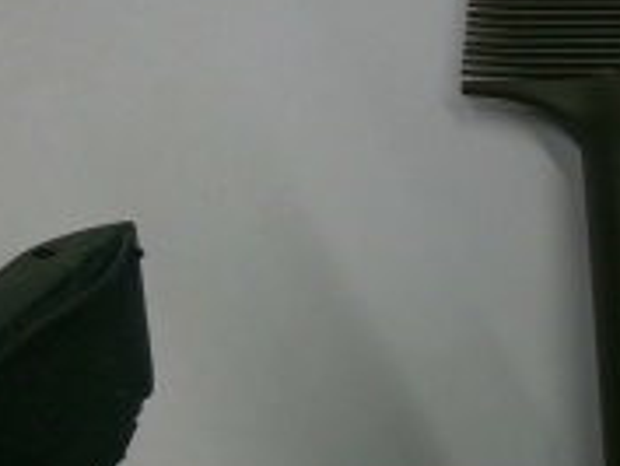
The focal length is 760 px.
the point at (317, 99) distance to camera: 7 inches
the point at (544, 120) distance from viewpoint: 7 inches
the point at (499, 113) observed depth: 7 inches
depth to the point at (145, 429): 6 inches
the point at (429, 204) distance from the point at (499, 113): 1 inch
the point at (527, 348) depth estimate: 6 inches
